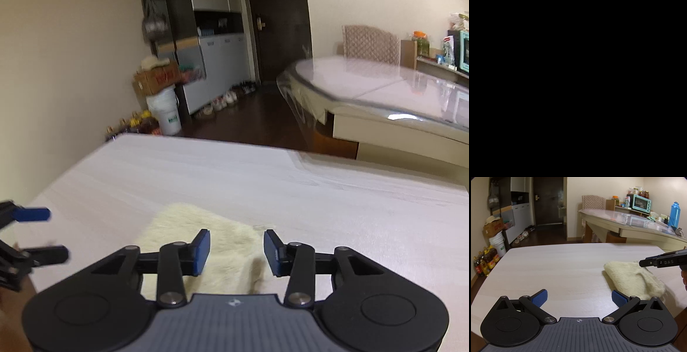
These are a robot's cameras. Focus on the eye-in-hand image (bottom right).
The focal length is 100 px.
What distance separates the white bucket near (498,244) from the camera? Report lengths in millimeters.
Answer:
~1349 millimeters
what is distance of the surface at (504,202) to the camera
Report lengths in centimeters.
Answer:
~141.3 centimeters
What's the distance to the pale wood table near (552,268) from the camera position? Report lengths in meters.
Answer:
~0.284 meters
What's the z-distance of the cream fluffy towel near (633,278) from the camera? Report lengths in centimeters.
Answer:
~22.6 centimeters
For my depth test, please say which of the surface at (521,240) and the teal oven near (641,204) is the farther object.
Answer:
the surface at (521,240)
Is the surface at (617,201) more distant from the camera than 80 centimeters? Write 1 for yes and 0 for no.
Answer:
1
